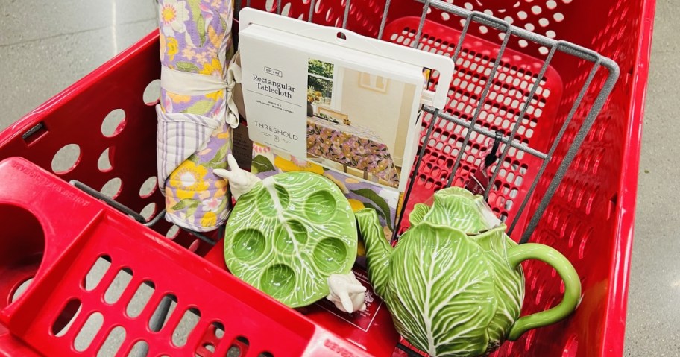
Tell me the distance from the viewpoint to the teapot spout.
around 94.6 centimetres
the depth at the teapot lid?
around 84.9 centimetres
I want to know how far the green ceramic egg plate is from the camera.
around 93.8 centimetres
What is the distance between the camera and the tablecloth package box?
around 90.4 centimetres
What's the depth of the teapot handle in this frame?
around 77.7 centimetres
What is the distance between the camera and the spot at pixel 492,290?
around 77.0 centimetres
